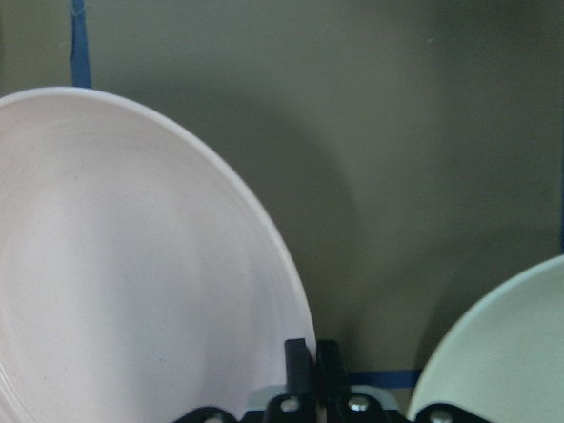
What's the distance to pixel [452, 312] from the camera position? ~234 mm
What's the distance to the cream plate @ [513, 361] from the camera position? ~222 mm
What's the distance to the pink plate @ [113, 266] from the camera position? ~209 mm
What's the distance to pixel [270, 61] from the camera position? ~221 mm
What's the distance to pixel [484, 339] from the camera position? ~215 mm
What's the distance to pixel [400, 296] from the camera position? ~235 mm
